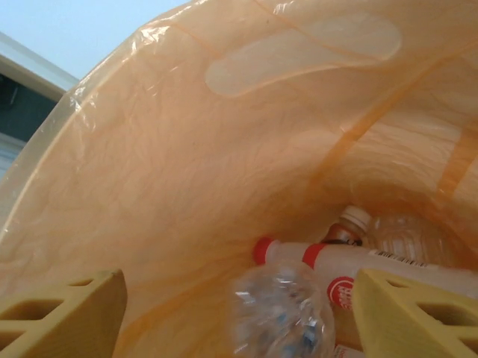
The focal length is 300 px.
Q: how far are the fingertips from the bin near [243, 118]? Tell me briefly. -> Distance from the fingertips to the bin: 10.8 centimetres.
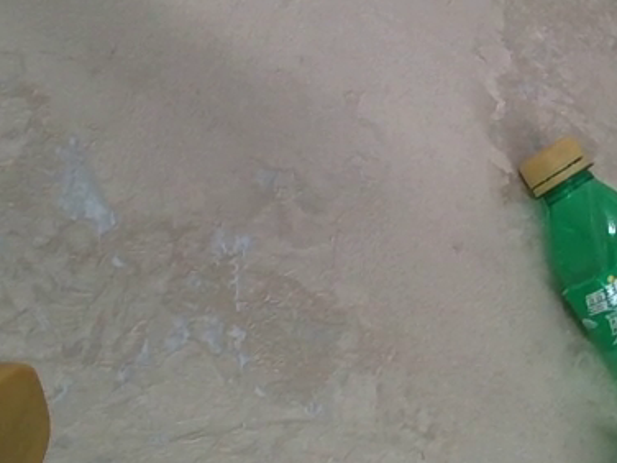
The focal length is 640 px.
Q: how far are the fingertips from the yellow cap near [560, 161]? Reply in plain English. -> Distance from the fingertips to the yellow cap near [560, 161]: 23.3 centimetres.
